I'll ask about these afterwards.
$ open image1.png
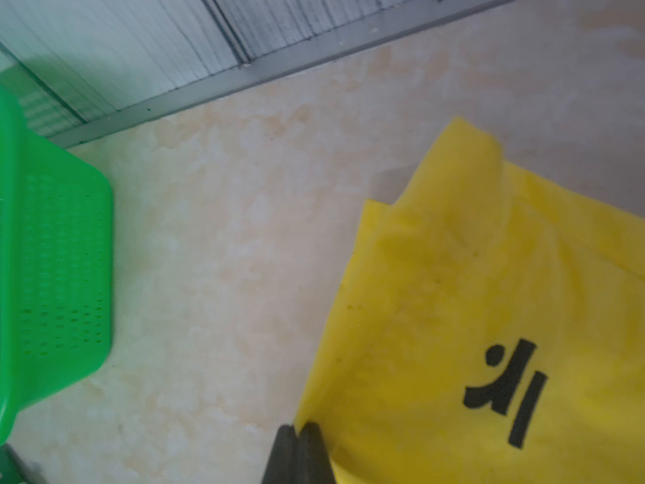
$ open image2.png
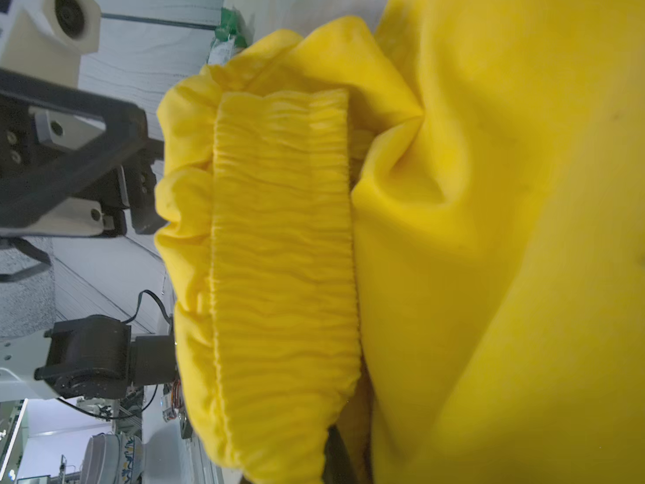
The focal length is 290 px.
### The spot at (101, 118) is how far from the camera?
Approximately 133 mm.

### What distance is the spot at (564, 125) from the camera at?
Approximately 65 mm.

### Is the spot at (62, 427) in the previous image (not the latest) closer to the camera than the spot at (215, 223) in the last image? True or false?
False.

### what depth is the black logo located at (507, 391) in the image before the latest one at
Approximately 147 mm.

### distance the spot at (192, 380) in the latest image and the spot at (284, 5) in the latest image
Approximately 257 mm.

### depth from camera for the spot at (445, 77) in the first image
Approximately 196 mm.

